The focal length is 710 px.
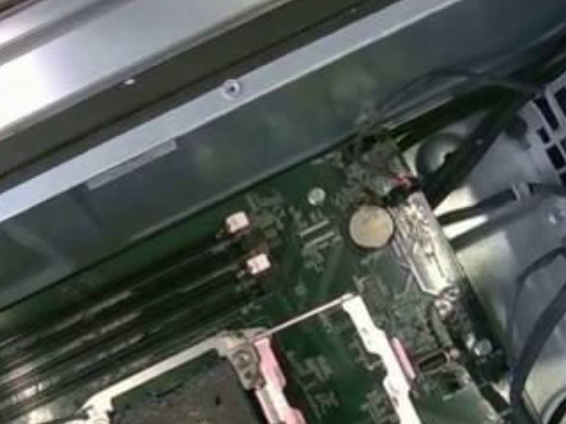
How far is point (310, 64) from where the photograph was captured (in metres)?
0.183

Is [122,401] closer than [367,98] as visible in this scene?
No

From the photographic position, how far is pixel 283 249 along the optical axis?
32.3 centimetres

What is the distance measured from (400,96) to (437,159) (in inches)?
2.41

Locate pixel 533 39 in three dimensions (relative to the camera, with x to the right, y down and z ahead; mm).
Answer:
(110, -75, 337)

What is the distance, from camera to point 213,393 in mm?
304

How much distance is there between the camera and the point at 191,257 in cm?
31.5

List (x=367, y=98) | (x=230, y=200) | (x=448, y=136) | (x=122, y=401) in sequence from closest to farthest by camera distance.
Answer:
(x=367, y=98), (x=122, y=401), (x=230, y=200), (x=448, y=136)

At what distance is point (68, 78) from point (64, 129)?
190 millimetres

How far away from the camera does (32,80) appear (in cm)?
34.6

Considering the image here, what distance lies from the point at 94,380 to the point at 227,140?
13.9cm

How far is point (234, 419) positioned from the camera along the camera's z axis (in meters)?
0.302

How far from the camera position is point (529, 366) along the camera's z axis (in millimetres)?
288

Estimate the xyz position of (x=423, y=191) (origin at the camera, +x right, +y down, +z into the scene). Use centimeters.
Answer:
(6.5, -0.9, 34.3)

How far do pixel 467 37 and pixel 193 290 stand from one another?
0.150m

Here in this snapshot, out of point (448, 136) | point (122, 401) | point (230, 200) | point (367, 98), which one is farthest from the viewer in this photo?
point (448, 136)

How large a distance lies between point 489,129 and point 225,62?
20.2 cm

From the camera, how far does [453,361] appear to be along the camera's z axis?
12.60 inches

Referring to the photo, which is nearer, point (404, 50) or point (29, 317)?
point (404, 50)

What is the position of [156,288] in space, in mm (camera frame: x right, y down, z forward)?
(-57, 35, 312)

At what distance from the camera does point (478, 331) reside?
1.063 feet

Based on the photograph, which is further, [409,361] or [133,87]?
[409,361]

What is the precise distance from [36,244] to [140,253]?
7.4cm
